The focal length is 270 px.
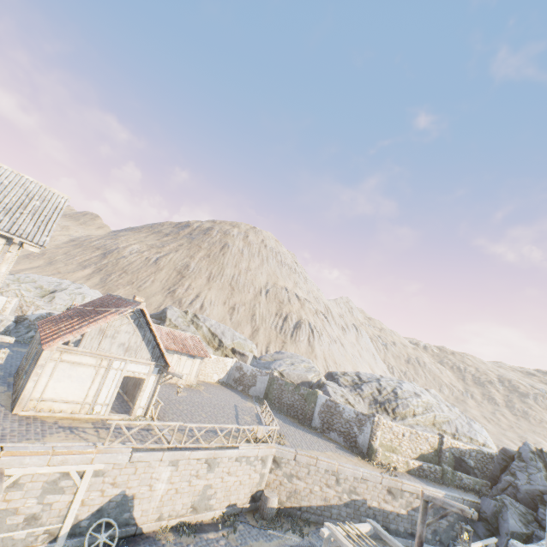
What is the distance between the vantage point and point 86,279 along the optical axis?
2395 inches

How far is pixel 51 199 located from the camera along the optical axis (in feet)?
44.2

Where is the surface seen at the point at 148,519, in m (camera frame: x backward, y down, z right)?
(-12.17, 10.99, -5.55)

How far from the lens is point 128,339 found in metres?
14.7

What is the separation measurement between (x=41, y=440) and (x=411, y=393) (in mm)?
33342

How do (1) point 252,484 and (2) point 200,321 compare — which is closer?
(1) point 252,484

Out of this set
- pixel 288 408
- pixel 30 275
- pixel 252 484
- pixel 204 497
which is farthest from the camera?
pixel 30 275

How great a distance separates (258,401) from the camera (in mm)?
28232

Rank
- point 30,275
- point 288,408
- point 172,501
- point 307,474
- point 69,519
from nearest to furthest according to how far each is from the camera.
point 69,519 < point 172,501 < point 307,474 < point 288,408 < point 30,275

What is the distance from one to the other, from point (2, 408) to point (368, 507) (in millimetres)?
20750

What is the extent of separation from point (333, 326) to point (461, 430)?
5153 centimetres

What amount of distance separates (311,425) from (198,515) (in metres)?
13.8

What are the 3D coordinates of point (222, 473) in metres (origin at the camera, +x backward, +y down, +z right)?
(-14.71, 10.79, -2.74)

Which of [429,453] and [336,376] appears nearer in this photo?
[429,453]

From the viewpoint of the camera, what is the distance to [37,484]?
9621 millimetres

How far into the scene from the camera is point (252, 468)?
16096 mm

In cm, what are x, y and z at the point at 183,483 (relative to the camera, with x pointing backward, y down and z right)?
(-1326, 1018, -434)

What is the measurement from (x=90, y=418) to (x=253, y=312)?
5185 cm

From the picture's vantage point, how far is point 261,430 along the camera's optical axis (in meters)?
16.6

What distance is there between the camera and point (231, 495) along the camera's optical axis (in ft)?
49.7

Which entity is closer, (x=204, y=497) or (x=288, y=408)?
(x=204, y=497)

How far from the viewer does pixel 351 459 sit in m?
19.6

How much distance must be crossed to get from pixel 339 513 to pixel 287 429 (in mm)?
6464
